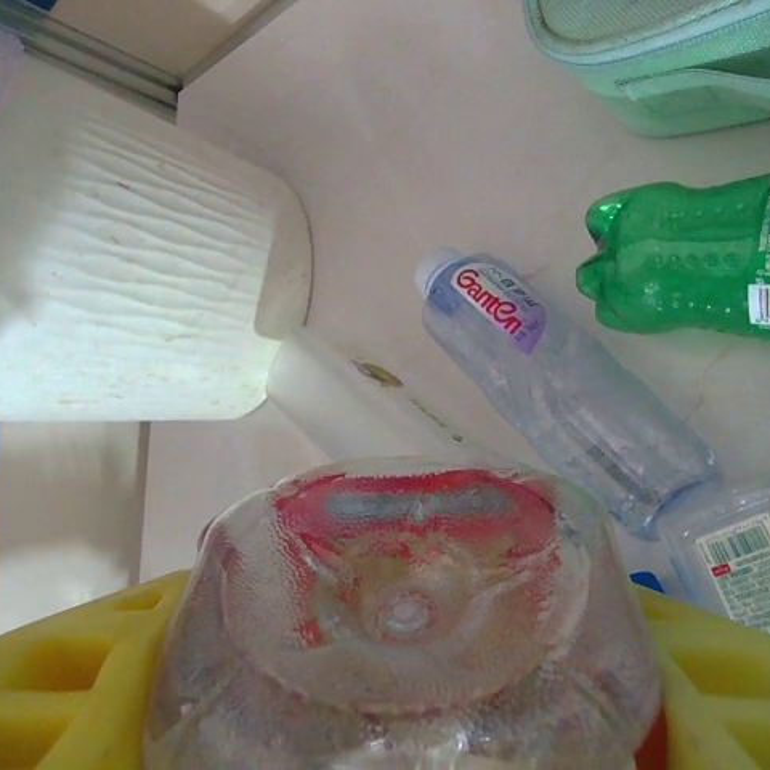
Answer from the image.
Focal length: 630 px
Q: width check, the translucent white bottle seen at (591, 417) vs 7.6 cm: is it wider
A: no
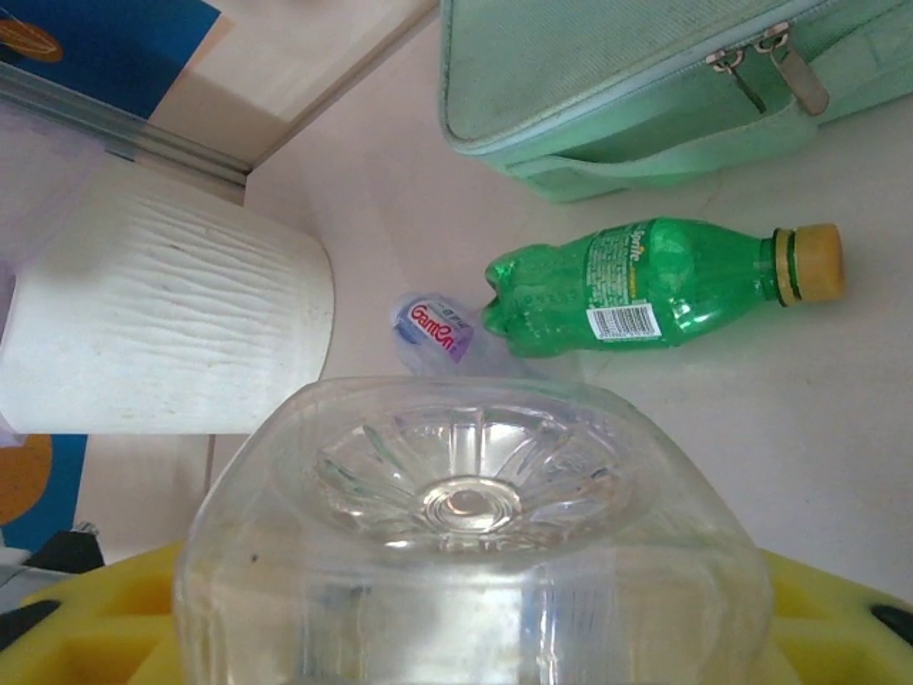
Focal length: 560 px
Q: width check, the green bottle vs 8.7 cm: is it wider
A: no
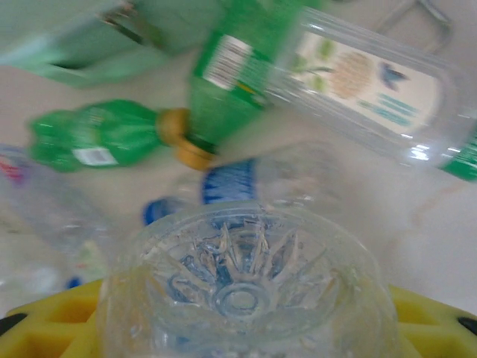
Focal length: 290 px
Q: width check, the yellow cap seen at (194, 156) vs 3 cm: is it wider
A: no
